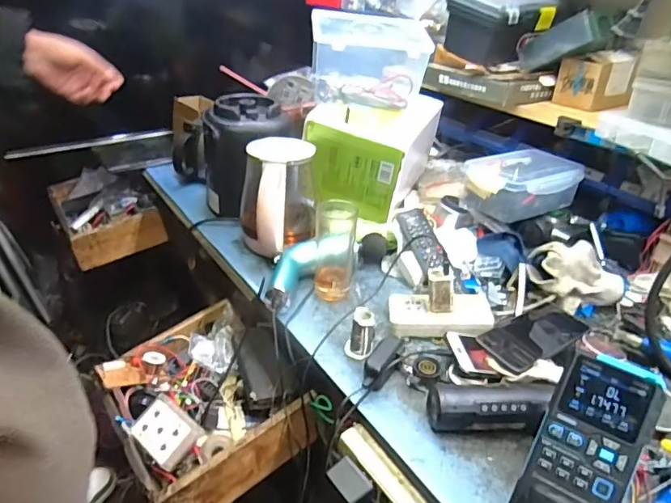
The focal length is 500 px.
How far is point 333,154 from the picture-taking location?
0.907 m

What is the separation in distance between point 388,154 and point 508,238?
0.256m

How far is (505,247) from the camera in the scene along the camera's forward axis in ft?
2.790

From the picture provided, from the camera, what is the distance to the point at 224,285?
1.011 meters

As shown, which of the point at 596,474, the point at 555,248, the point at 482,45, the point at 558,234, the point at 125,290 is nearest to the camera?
the point at 596,474

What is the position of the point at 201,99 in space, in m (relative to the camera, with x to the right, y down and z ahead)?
(-0.358, -0.407, 1.335)

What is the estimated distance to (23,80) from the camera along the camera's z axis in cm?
80.8

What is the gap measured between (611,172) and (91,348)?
1.558 metres

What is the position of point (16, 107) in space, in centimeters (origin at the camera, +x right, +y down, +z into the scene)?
(-106.6, -48.0, 166.5)

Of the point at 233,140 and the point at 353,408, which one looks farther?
the point at 233,140

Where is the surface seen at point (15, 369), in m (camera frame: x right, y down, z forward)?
(-0.073, 0.027, 0.114)

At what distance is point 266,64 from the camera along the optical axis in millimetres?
1798

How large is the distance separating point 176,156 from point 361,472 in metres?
0.854

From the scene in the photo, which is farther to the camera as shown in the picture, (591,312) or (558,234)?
(558,234)

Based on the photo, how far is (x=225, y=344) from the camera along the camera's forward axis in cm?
85.0

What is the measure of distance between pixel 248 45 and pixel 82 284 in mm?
1029

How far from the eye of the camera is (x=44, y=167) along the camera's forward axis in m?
1.707

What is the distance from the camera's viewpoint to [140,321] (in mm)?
1667

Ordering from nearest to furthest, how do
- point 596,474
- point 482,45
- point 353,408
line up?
point 596,474 → point 353,408 → point 482,45

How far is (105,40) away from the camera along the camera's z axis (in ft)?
5.143

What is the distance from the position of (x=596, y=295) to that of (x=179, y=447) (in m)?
0.656

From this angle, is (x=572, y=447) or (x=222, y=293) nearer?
(x=572, y=447)

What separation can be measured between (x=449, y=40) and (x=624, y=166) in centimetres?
42.0
